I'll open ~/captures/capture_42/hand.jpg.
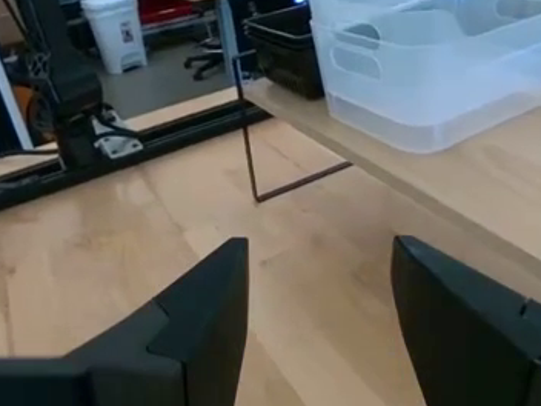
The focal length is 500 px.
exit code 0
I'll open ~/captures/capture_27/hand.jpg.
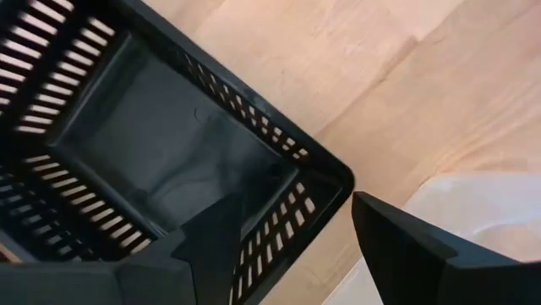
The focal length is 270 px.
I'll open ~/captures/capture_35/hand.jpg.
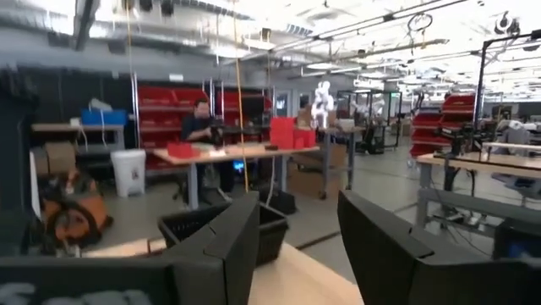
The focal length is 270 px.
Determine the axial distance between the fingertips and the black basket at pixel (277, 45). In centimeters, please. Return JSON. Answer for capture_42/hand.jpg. {"estimate_cm": 37.6}
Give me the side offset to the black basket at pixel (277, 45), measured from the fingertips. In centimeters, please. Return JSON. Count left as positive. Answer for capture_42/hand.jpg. {"left_cm": 0.6}
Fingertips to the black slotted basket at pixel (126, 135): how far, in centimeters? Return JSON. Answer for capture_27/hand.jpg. {"estimate_cm": 11.6}
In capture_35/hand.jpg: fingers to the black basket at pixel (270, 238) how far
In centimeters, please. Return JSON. {"estimate_cm": 28.2}
